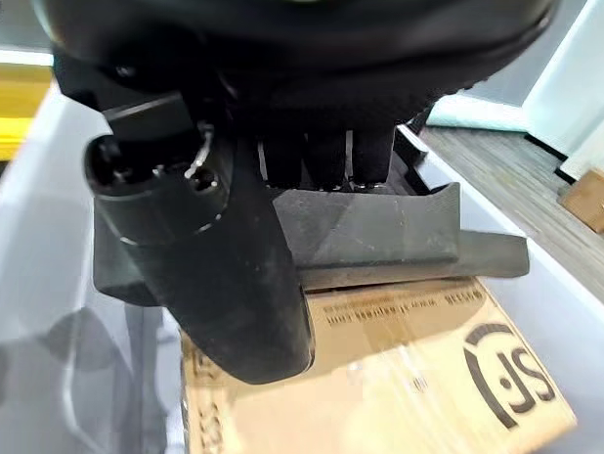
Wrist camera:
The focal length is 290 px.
| pixel 491,431 camera depth | 0.164 meters |
| farther from lens, pixel 542,191 or pixel 494,298 | pixel 542,191 |
| pixel 44,213 distance from pixel 494,298 | 0.348 meters |
| sensor-to-pixel 44,213 distance | 0.207 meters |
